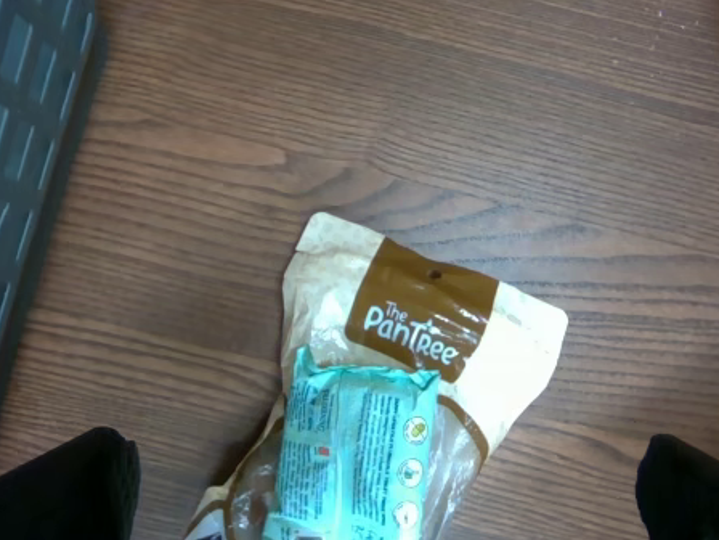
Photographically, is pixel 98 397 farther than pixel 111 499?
Yes

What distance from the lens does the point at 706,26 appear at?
32.5 cm

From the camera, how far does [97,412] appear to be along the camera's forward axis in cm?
29.8

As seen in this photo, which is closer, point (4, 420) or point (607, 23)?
point (4, 420)

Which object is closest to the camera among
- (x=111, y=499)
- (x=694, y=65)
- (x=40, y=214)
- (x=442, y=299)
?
(x=111, y=499)

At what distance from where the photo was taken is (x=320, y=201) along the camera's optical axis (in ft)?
1.018

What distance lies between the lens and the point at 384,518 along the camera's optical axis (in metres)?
0.238

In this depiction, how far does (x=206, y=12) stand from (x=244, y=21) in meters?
0.024

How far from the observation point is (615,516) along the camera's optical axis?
30.1 cm

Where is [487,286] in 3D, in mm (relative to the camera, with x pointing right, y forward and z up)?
(70, 282, -9)

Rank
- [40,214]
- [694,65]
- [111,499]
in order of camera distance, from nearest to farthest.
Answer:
1. [111,499]
2. [40,214]
3. [694,65]

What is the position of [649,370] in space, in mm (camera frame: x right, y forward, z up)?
(176, 308, -61)

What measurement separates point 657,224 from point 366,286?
189mm

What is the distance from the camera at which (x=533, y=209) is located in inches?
12.34

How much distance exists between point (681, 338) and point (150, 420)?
1.047 ft

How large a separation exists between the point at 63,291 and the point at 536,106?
0.987 ft

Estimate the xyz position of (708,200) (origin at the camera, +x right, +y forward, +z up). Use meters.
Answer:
(0.219, 0.317, 0.044)

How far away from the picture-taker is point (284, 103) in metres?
0.314

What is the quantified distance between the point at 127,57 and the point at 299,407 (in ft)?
0.753

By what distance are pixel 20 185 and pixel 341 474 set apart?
198 millimetres

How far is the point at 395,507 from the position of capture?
0.774 feet

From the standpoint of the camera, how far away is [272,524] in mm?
253
